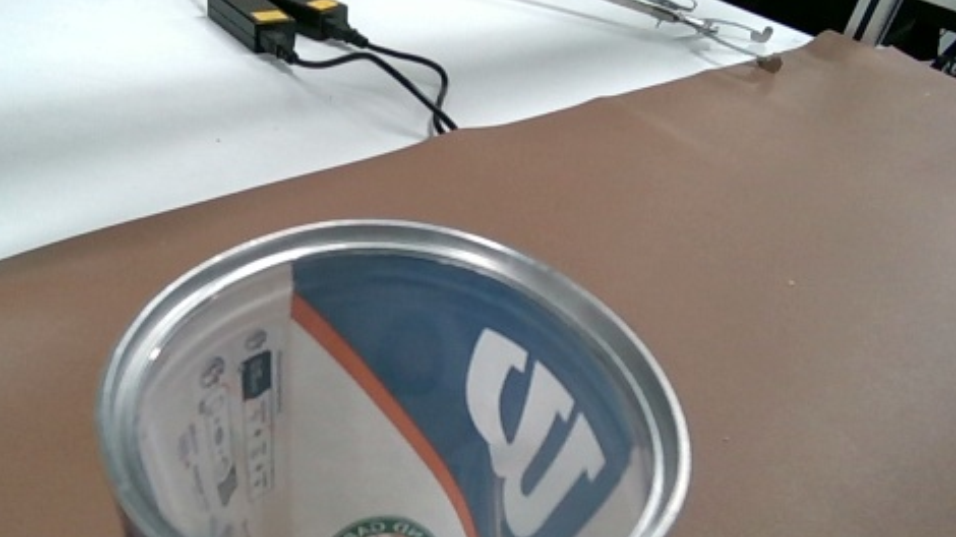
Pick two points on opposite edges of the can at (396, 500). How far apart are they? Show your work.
Actual size ≈ 7.6 cm
Opposite edges: (116, 500), (684, 500)
Size in the image = 684 − 116 = 568 px
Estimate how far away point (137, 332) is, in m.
0.12
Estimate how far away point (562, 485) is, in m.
0.15
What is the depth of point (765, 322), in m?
0.48
